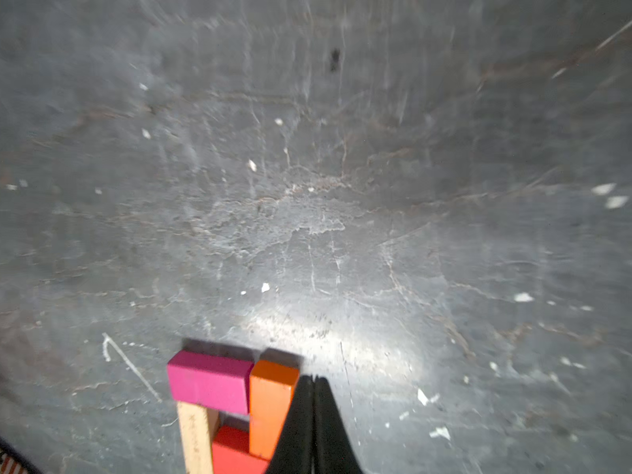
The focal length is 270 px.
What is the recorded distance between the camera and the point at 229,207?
0.159m

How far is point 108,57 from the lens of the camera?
15.6 cm

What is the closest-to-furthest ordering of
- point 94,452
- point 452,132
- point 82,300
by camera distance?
point 452,132 < point 82,300 < point 94,452

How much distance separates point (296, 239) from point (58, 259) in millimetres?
198

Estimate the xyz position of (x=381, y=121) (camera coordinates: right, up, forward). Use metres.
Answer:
(0.031, 0.052, 0.128)

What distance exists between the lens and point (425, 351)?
149mm

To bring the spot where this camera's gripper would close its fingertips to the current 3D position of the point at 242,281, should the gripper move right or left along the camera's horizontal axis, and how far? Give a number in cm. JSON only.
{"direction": "left", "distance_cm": 4.7}

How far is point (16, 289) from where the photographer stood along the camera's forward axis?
0.230 meters

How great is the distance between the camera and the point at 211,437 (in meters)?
0.191

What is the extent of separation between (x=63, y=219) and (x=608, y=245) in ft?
1.067

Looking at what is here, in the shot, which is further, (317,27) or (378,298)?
(378,298)

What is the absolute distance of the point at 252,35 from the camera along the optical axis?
133 mm

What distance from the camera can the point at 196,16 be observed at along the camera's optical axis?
0.451 feet

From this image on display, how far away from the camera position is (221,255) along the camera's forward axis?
168 millimetres

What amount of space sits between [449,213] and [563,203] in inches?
1.82

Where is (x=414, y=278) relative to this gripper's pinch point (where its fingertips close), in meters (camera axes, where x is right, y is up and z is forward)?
(0.052, 0.030, 0.046)

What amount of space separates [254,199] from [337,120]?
61 millimetres

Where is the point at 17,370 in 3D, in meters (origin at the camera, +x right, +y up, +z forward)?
(-0.293, -0.123, 0.259)

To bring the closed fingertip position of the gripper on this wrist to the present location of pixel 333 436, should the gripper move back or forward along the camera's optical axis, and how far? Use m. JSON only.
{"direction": "back", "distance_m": 0.029}

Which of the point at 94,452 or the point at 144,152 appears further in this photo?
the point at 94,452

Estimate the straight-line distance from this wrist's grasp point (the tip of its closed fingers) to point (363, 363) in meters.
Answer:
0.074

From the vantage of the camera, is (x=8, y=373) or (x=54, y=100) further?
(x=8, y=373)

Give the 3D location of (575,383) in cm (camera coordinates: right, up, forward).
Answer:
(13.1, -6.9, 13.3)

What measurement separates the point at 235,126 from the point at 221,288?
9.4 cm

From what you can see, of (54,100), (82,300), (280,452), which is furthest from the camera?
(82,300)

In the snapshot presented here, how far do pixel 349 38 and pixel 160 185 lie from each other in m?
0.134

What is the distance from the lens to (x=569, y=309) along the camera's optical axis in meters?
0.126
